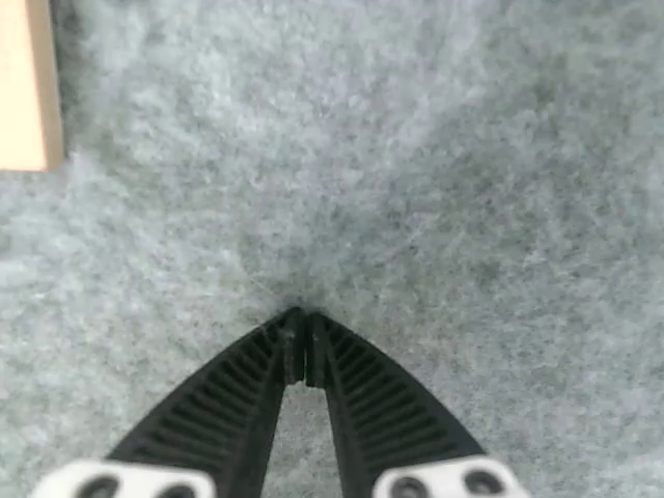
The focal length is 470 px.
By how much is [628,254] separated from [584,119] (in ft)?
0.115

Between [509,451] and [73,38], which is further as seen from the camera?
[509,451]

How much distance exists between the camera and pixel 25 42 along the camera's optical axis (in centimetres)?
9.2

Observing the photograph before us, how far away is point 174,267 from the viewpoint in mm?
114

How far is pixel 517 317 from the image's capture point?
0.392 ft

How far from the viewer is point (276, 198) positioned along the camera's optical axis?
0.110 meters

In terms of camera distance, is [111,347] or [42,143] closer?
[42,143]

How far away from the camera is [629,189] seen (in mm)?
110

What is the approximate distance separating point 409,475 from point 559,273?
67mm

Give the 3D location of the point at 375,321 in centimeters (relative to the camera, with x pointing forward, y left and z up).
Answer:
(11.9, -1.2, -1.9)

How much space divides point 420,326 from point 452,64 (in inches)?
2.46

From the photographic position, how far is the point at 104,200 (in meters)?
0.110

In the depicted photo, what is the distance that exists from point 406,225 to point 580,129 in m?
0.044

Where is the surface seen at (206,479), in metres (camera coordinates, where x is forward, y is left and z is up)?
(0.072, 0.018, -0.036)

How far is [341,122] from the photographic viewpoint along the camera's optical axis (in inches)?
4.17

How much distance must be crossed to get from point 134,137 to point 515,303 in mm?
99

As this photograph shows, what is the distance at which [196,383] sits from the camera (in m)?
0.095

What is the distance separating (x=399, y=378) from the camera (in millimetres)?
99

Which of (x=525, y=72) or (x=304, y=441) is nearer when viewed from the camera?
(x=525, y=72)

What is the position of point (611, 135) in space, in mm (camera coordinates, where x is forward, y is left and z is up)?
(107, -64, 25)

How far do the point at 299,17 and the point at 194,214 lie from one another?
1.94 inches
